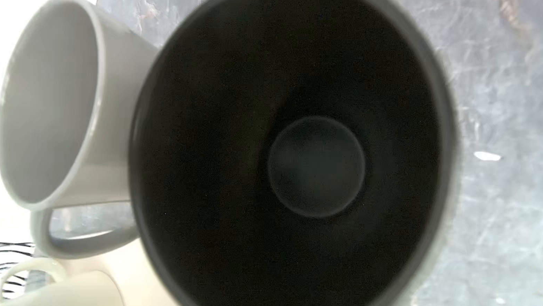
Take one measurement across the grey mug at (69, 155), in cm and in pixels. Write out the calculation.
Real span ≈ 11.6 cm
Endpoints: (58, 258), (86, 1)
Span in pixels = √((86 - 58)² + (258 - 1)²) = 259 px
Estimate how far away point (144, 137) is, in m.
0.078
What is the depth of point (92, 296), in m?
0.198
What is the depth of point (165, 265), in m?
0.069
